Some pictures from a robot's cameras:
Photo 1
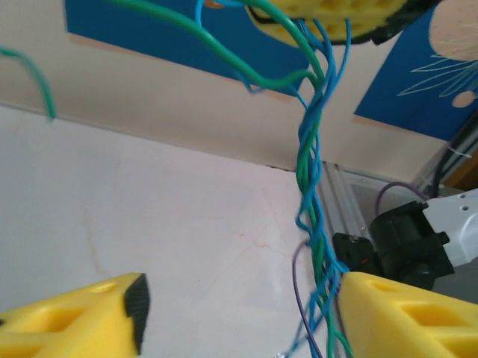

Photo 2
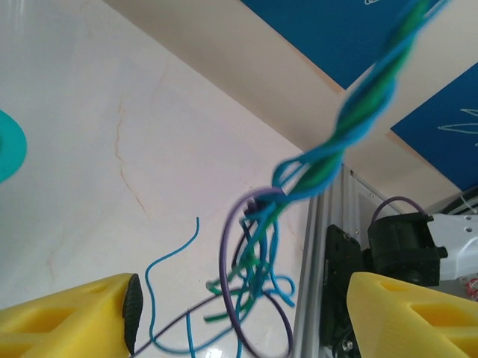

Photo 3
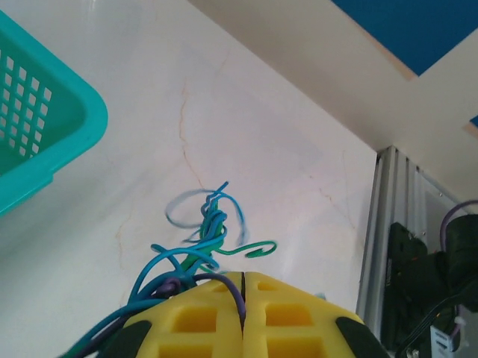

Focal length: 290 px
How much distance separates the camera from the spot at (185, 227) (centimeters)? approx. 29.1 centimetres
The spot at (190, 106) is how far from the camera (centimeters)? approx. 38.2 centimetres
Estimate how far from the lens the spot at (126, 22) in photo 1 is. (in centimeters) approx. 48.1 centimetres
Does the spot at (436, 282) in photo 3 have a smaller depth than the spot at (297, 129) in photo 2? yes
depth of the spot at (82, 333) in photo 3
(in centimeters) approx. 21.0 centimetres
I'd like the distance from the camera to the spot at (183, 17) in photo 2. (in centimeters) approx. 56.0 centimetres
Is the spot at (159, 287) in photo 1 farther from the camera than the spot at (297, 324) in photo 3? yes
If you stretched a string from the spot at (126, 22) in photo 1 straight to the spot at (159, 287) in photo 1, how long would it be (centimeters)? approx. 42.0 centimetres
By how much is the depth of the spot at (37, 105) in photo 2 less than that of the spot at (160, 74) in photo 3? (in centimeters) 6.1 centimetres
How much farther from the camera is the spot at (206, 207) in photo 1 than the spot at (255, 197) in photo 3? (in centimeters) 10.1 centimetres
